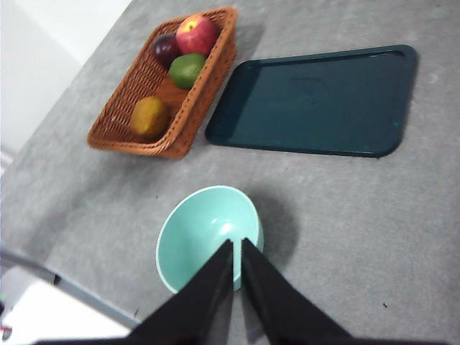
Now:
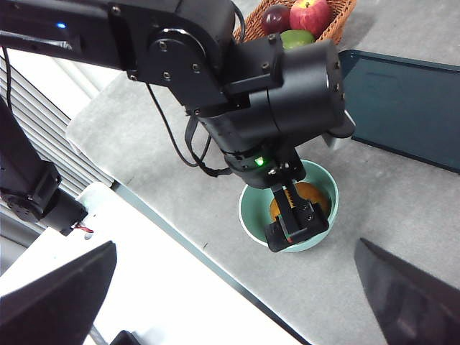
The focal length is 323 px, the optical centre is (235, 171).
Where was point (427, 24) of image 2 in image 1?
[312, 19]
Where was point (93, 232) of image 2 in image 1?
[11, 330]
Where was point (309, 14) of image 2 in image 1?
[194, 36]
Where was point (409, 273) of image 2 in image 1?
on the gripper
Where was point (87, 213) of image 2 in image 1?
[4, 310]
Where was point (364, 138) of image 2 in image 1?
[278, 146]
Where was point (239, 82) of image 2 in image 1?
moved
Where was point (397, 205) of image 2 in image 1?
[325, 209]
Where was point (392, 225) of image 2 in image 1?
[326, 231]
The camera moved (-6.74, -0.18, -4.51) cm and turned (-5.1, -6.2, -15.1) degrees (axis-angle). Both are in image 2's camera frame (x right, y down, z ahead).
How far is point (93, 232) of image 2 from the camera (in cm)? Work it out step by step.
Same point in image 1: (11, 330)
Lens distortion: small
Corrected for the turn = (11, 330) rotated by (5.1, 6.2, 15.1) degrees = (39, 234)
Disparity in x = 39 - 93 = -54 px
Pixels from centre = 39 - 235 = -196 px
Depth = (focal length × move right - pixels from centre × move ahead) / disparity = (323 × (-6.74) - (-196) × (-4.51)) / (-54) = (-2177.02 - 883.96) / (-54) = -3060.98 / (-54) = 56.7 cm
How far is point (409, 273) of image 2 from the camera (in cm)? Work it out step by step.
Same point in image 1: it moves with the camera, so can't triangulate
Depth ≈ 9.3 cm
